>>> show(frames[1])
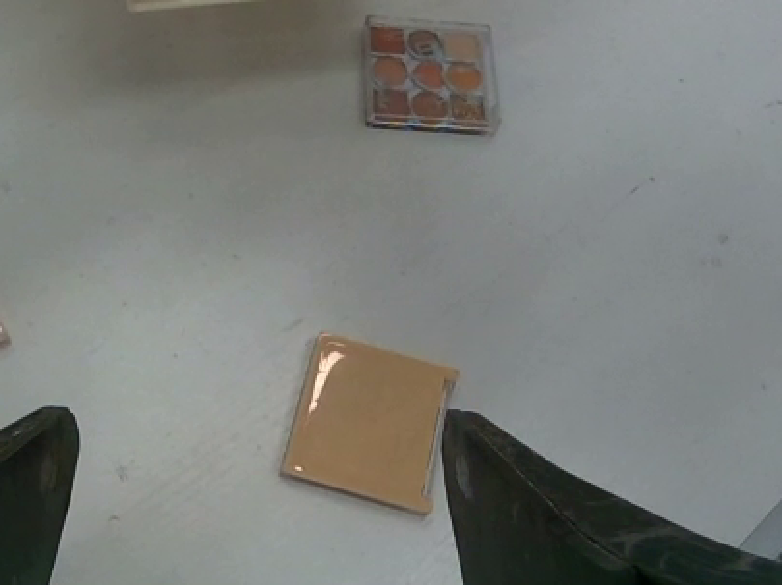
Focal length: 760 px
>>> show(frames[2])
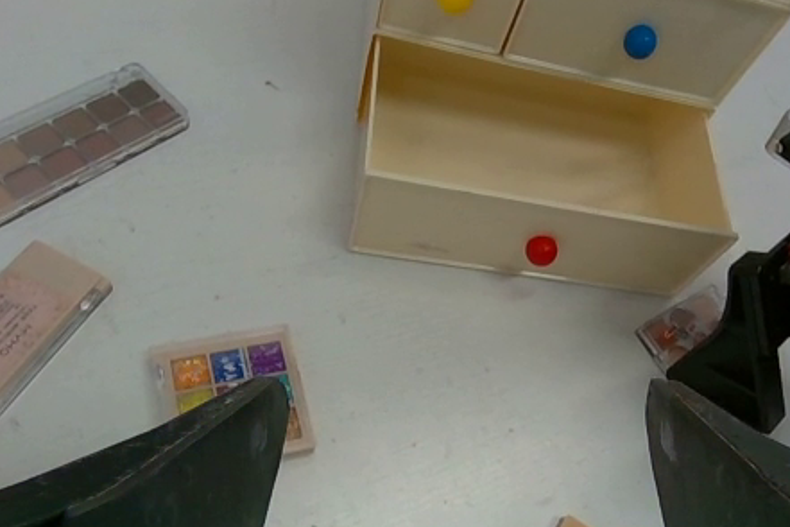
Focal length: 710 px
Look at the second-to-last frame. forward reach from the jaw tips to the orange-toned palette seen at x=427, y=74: 29cm.
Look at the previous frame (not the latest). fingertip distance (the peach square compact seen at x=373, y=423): 19cm.
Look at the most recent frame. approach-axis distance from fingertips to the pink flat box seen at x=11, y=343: 12cm.
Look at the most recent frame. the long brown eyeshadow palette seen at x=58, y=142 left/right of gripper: Left.
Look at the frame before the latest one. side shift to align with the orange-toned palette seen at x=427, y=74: 8cm to the right.
